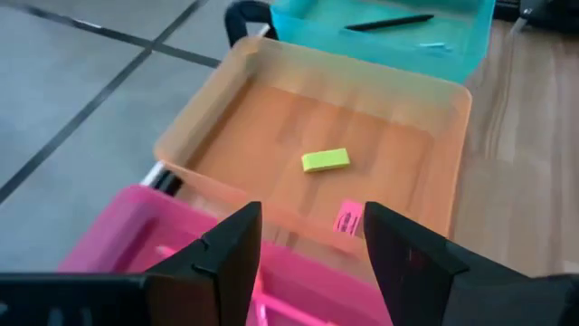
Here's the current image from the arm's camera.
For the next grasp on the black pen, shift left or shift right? right
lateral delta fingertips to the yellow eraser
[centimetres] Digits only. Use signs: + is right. +2.5
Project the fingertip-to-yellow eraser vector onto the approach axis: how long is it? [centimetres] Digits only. 19.7
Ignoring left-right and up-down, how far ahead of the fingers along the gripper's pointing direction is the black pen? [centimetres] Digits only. 37.3
